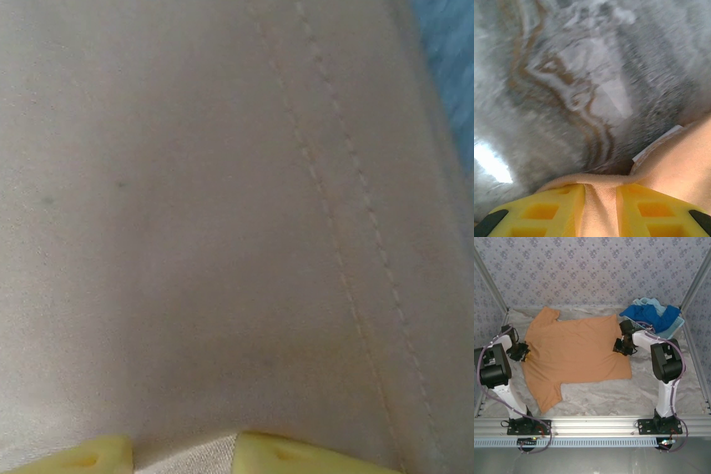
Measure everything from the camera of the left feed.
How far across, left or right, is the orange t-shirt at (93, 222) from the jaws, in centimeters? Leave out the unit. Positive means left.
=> 1.7
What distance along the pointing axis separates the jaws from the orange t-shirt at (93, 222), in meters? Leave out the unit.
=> 0.012
